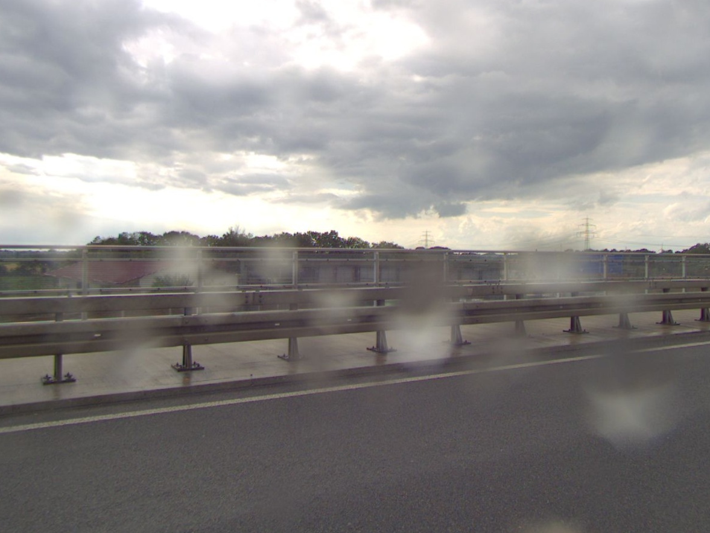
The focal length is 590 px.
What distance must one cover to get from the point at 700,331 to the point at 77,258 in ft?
34.0

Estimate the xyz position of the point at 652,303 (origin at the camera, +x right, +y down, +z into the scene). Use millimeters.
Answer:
(5384, 642, 10982)

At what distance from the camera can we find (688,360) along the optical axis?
7.84m

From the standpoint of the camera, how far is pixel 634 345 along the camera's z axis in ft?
29.3

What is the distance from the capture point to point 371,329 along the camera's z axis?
809cm

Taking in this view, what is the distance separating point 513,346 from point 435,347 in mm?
1169

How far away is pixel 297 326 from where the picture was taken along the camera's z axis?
707 cm

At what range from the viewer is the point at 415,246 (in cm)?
1240

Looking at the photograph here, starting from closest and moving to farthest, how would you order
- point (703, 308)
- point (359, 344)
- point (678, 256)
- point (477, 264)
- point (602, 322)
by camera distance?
point (359, 344) < point (602, 322) < point (703, 308) < point (678, 256) < point (477, 264)

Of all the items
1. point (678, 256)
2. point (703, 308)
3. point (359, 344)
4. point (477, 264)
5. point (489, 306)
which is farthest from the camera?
point (477, 264)

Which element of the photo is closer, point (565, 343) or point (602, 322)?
point (565, 343)

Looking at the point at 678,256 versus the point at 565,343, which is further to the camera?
the point at 678,256

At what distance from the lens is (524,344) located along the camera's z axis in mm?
8495

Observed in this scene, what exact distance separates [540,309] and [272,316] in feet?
15.0

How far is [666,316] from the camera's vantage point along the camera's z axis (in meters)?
11.6

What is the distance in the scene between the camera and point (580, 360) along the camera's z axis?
7737 millimetres

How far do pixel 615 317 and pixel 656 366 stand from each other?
138 inches

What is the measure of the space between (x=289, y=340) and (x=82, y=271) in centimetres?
397

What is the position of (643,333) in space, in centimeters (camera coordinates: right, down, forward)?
(470, 104, 991)

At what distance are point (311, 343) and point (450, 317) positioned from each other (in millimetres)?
1960

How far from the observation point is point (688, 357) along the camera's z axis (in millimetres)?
7933

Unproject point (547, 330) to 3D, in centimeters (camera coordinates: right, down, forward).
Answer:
(311, 99, 977)

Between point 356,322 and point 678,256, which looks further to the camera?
point 678,256
